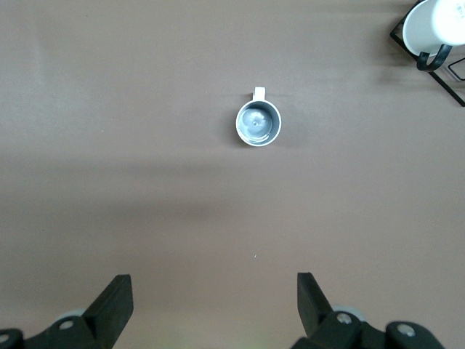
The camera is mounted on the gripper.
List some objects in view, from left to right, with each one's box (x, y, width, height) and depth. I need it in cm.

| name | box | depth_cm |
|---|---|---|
| white mug | [236, 87, 45, 60] | 58.9 |
| white mug | [403, 0, 62, 71] | 45.8 |

